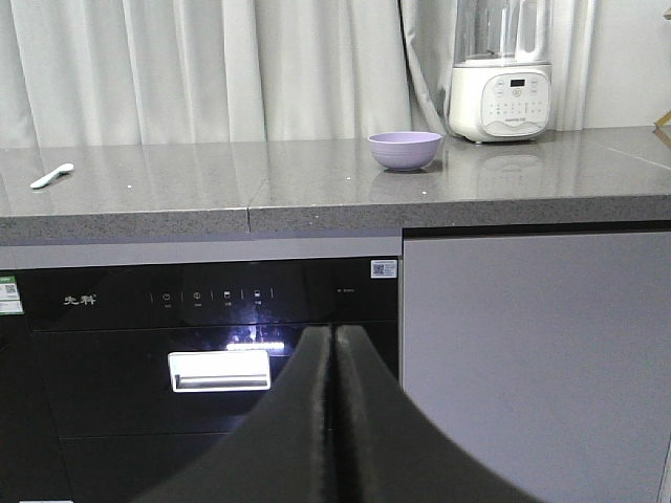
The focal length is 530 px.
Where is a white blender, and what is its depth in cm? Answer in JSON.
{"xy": [499, 96], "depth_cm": 112.8}
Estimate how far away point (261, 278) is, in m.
0.82
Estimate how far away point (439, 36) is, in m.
1.32
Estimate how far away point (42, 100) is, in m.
1.36
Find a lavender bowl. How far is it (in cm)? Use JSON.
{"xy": [404, 151], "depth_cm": 91.0}
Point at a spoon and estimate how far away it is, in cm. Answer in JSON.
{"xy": [64, 168], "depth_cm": 104.5}
